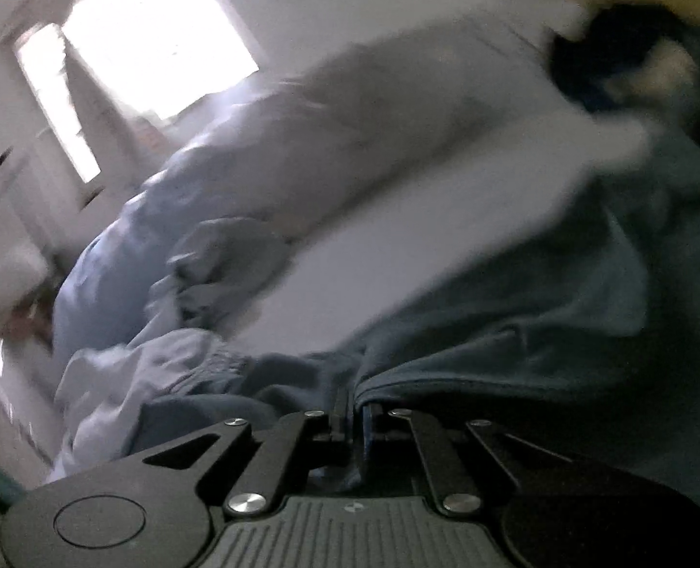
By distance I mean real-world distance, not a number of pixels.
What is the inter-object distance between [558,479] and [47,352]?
1278mm

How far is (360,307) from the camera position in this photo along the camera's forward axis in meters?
0.339

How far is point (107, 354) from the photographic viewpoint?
0.411 meters

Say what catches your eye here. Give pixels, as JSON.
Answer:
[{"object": "dark blue garment", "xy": [514, 329]}]

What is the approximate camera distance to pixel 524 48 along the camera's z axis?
0.688 meters

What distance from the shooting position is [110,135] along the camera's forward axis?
101.1 centimetres

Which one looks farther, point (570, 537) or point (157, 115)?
point (157, 115)

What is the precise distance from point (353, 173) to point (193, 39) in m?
1.113

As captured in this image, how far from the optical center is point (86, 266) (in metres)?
0.682

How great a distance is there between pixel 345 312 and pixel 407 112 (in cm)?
50.1

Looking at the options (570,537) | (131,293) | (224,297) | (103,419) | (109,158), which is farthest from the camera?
(109,158)

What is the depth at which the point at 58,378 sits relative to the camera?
32.63 inches

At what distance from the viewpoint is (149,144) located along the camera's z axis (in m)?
1.072

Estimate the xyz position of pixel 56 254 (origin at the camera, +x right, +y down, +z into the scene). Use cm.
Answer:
(-121.5, -15.4, 114.1)

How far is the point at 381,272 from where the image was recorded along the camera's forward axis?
14.88 inches

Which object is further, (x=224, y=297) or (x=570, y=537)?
(x=224, y=297)

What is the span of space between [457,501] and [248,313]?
0.462 meters

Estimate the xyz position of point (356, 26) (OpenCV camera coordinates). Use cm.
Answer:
(1.8, -98.7, 113.3)
